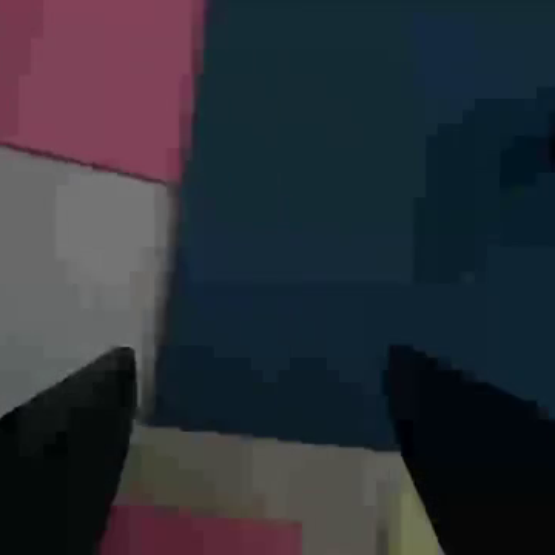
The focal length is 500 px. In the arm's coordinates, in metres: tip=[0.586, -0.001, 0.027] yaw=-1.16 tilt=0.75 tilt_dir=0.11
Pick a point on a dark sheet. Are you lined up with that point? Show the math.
Dark sheet: at (358, 232)
Where the gripper would land, going straight down: (230, 375)
Error right in the picture ≈ 0.038 m
Error up in the picture ≈ 0.041 m
Picture right, in the arm's axes = (cos(yaw), sin(yaw)) = (cos(-1.16), sin(-1.16)) = (0.399, -0.917)
Picture up, in the arm's axes = (-sin(yaw), cos(yaw)) = (0.917, 0.399)
Move = error right · picture right + error up · picture up = 0.038 · (0.399, -0.917) + 0.041 · (0.917, 0.399) = (0.053, -0.018) m
Target = tip + move = (0.586, -0.001) + (0.053, -0.018) = (0.639, -0.019) m
Length of the move = √(0.053² + (-0.018)²) = 0.056 m
Lined up (within 0.02 m)? 0.056 ≥ 0.02, so no
